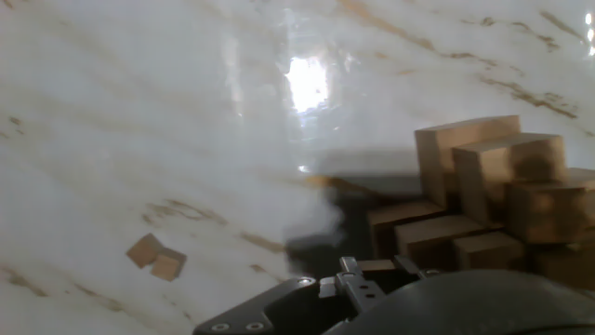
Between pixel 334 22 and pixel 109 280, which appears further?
pixel 109 280

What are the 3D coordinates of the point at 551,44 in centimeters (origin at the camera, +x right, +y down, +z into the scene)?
(20.2, -10.1, 34.3)

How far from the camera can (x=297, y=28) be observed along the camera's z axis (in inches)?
13.83

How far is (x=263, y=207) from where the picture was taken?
14.58 inches

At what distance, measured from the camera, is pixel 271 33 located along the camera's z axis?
353 millimetres

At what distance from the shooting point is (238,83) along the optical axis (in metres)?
0.359

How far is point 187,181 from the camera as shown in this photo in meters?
0.371

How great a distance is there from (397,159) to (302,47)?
0.124m

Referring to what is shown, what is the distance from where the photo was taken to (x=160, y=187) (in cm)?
37.3

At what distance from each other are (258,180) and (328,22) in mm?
146

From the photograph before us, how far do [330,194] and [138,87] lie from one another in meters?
0.189

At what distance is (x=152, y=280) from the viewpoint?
1.257 feet

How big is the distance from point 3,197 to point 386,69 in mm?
359

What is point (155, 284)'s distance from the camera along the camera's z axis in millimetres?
384

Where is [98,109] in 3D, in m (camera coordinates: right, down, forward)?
(-0.179, -0.052, 0.367)

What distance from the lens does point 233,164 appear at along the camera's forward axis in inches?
14.46

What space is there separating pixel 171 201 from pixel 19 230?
0.144 metres

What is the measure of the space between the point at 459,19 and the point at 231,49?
19.0 centimetres

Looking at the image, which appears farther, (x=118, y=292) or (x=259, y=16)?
(x=118, y=292)

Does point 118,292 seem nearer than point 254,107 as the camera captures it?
No

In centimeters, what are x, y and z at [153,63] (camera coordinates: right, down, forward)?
(-12.8, -9.0, 36.0)
